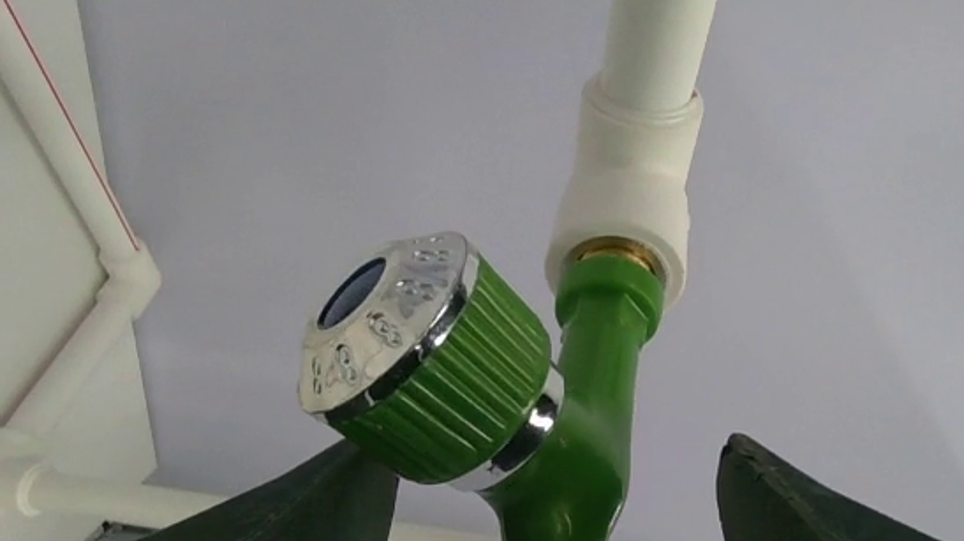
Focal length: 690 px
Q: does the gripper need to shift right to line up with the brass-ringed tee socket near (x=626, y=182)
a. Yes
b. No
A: a.
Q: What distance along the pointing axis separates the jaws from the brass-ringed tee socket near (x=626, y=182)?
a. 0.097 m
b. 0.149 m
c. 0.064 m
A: c.
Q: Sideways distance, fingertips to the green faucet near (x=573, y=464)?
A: 0.004 m right.
